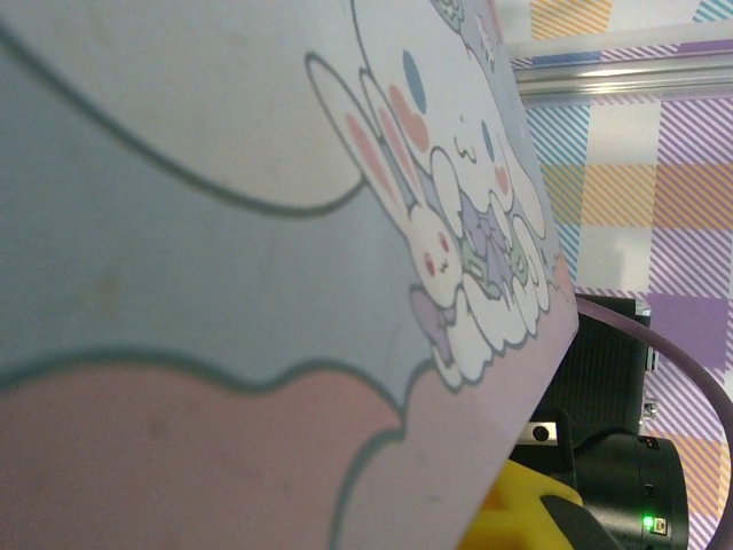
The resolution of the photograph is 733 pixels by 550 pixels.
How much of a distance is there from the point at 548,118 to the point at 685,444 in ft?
1.599

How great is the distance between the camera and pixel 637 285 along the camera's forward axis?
61.2cm

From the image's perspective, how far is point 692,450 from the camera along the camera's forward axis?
22.03 inches

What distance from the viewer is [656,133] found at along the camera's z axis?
0.629 m

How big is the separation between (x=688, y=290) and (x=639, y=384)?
26.0 cm

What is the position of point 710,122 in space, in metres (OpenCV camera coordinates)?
(0.478, -0.211, 0.607)

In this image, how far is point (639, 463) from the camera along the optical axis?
224 millimetres

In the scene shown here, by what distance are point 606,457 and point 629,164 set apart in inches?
21.47

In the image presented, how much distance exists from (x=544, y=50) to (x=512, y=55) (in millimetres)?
42

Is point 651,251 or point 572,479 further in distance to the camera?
point 651,251

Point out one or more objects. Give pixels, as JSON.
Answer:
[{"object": "tin", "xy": [228, 229]}]

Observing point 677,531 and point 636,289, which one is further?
point 636,289

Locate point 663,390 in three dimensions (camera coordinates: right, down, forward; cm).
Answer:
(39.6, 14.8, 57.9)

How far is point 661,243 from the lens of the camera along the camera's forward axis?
1.994 ft

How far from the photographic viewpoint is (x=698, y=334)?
22.72 inches

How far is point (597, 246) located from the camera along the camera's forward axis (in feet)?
2.091

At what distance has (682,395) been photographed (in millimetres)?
571

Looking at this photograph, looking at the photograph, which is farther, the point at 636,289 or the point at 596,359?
the point at 636,289
